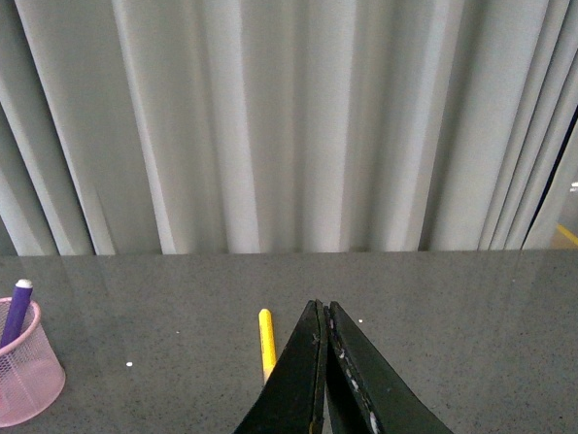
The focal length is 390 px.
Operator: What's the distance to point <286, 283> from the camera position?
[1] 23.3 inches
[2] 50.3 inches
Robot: [1]
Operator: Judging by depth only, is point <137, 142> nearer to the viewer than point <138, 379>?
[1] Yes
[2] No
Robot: [2]
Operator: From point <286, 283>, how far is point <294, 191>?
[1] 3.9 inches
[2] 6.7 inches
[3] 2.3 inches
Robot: [2]
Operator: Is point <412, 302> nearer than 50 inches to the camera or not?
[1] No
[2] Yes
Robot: [2]
